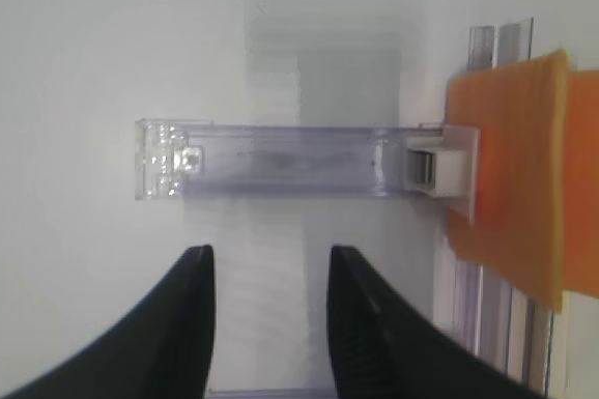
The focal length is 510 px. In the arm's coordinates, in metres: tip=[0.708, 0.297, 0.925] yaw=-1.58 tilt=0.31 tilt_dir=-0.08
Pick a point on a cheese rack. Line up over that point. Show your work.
Cheese rack: at (278, 159)
Where the gripper would land: (261, 188)
Gap right in the picture ≈ 0.009 m
Gap up in the picture ≈ 0.016 m
Picture right, in the arm's axes = (cos(yaw), sin(yaw)) = (cos(-1.58), sin(-1.58)) = (-0.009, -1.000)
Picture up, in the arm's axes = (-sin(yaw), cos(yaw)) = (1.000, -0.009)
Move = gap right × picture right + gap up × picture up = 0.009 × (-0.009, -1.000) + 0.016 × (1.000, -0.009) = (0.016, -0.009) m
New position = tip + move = (0.708, 0.297) + (0.016, -0.009) = (0.724, 0.288) m
Distance to move = √(0.016² + (-0.009)²) = 0.018 m
Lined up already (within 0.02 m)? 0.018 < 0.02, so yes
